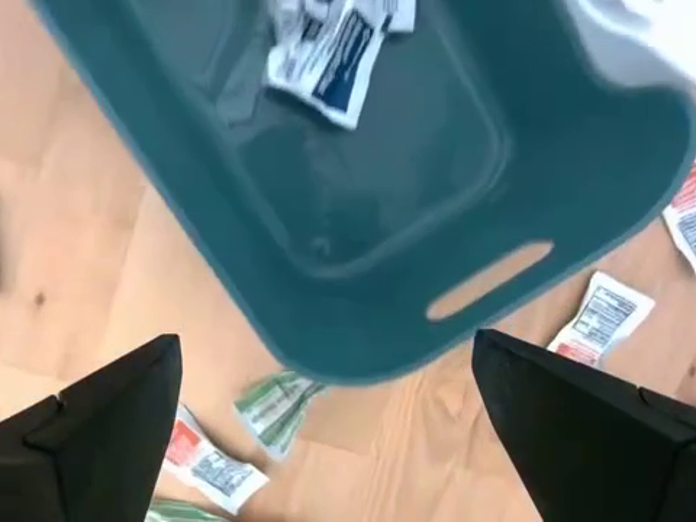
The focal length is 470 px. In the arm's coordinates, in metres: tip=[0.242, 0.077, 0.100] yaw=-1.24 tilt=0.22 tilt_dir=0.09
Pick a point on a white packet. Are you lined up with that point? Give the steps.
White packet: pixel (208, 467)
Spot straight below the gripper: (292, 279)
Offset right in the image ~ -0.041 m
Offset up in the image ~ -0.095 m
Image right, in the arm's axes = (cos(yaw), sin(yaw)) = (cos(-1.24), sin(-1.24)) = (0.325, -0.946)
Image up, in the arm's axes = (-sin(yaw), cos(yaw)) = (0.946, 0.325)
Move = offset right * image right + offset up * image up = -0.041 * (0.325, -0.946) + (-0.095) * (0.946, 0.325) = (-0.103, 0.008) m
New position = tip + move = (0.242, 0.077) + (-0.103, 0.008) = (0.139, 0.085) m
Distance to move = sqrt((-0.103)**2 + 0.008**2) = 0.103 m
Lined up (within 0.02 m)? 0.103 >= 0.02, so no
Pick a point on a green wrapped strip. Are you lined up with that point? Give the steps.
Green wrapped strip: pixel (276, 406)
Spot straight below the gripper: (292, 279)
Offset right in the image ~ -0.007 m
Offset up in the image ~ -0.063 m
Image right, in the arm's axes = (cos(yaw), sin(yaw)) = (cos(-1.24), sin(-1.24)) = (0.325, -0.946)
Image up, in the arm's axes = (-sin(yaw), cos(yaw)) = (0.946, 0.325)
Move = offset right * image right + offset up * image up = -0.007 * (0.325, -0.946) + (-0.063) * (0.946, 0.325) = (-0.062, -0.014) m
New position = tip + move = (0.242, 0.077) + (-0.062, -0.014) = (0.180, 0.063) m
Distance to move = sqrt((-0.062)**2 + (-0.014)**2) = 0.064 m
Lined up (within 0.02 m)? 0.064 >= 0.02, so no
